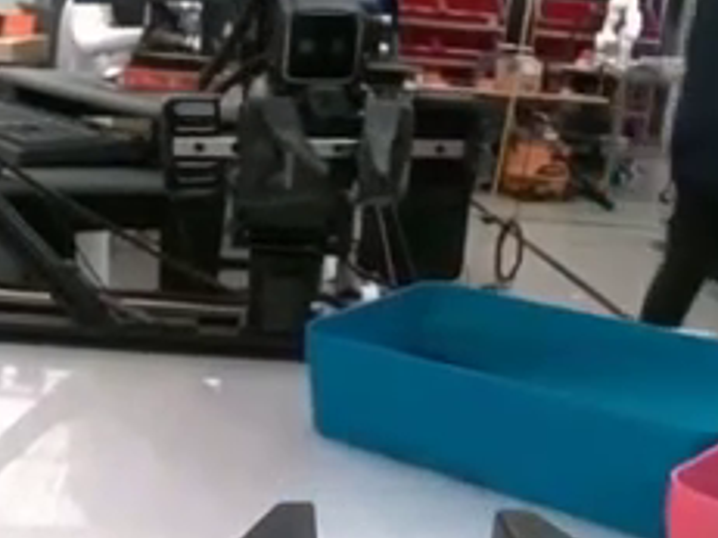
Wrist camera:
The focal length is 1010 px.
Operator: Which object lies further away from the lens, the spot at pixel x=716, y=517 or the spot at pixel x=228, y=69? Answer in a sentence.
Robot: The spot at pixel x=228, y=69 is further away.
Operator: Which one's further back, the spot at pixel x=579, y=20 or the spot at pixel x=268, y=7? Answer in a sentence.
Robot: I'd go with the spot at pixel x=579, y=20.
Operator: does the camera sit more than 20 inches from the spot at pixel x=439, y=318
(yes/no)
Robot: yes
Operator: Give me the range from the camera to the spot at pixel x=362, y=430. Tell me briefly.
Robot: Close to 25.4 inches.
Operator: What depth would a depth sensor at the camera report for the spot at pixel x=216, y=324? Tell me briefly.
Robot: 31.3 inches from the camera.
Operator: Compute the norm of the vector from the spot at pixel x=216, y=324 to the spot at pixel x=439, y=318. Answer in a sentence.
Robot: I get 6.9 inches.
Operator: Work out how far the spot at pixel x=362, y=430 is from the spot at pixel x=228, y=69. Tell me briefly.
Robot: 9.4 inches or so.
